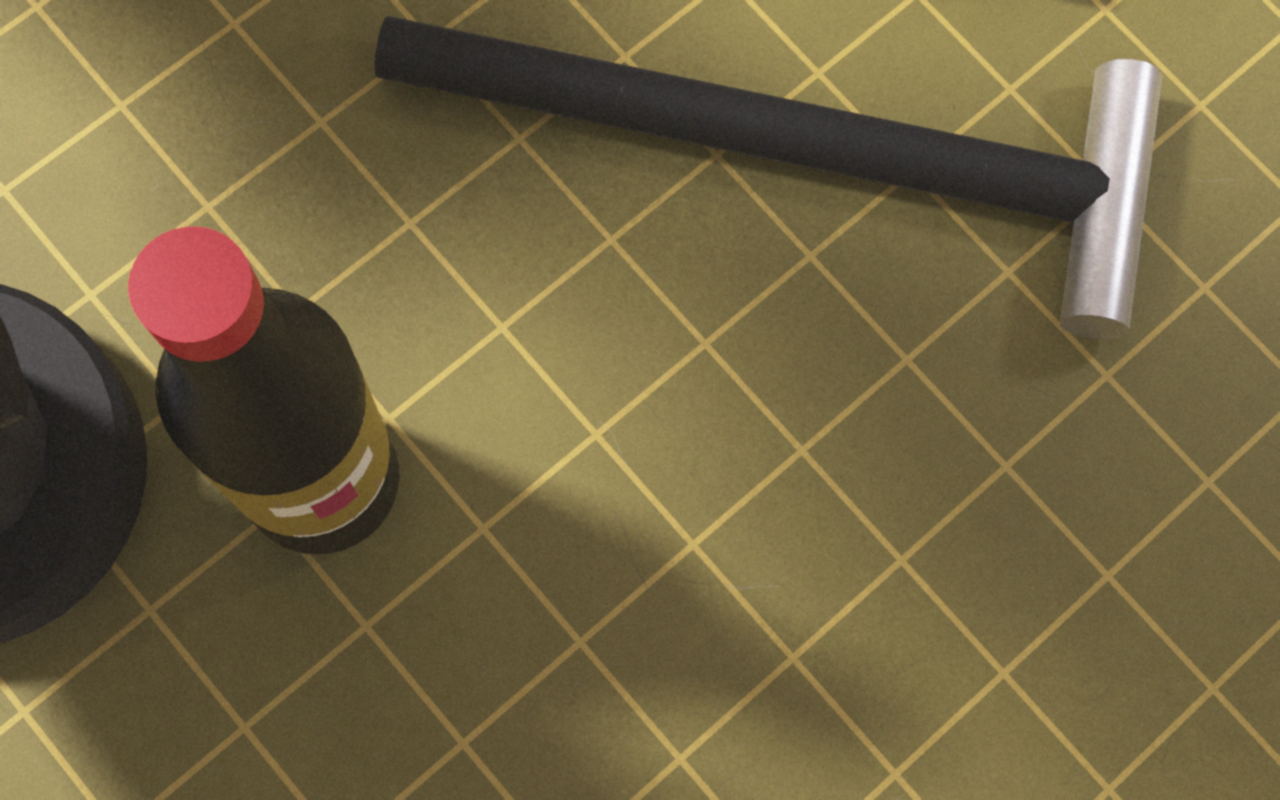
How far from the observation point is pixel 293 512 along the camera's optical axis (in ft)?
1.762

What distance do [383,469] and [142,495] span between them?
4.09 inches

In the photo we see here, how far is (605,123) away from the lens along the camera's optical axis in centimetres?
65.6

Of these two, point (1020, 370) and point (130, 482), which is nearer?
point (130, 482)

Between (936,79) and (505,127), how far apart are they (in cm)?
18.0

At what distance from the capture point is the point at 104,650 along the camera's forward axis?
0.606m

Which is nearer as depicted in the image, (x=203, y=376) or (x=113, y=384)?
(x=203, y=376)

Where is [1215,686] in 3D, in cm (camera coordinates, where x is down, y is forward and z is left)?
(10.9, 62.4, -21.8)

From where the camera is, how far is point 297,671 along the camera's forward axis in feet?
1.995

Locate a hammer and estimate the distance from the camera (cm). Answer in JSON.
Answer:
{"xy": [840, 142], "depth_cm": 64.6}

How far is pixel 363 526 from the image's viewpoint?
1.976 feet

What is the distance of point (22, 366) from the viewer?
1.955 ft

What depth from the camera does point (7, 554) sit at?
57.9 cm

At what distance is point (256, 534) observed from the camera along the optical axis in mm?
620

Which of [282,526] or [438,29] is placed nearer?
[282,526]

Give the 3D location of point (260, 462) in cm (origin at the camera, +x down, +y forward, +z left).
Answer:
(1.8, 47.8, 11.0)

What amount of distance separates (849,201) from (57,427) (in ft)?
1.040

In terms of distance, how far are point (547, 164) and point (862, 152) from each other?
0.413 feet
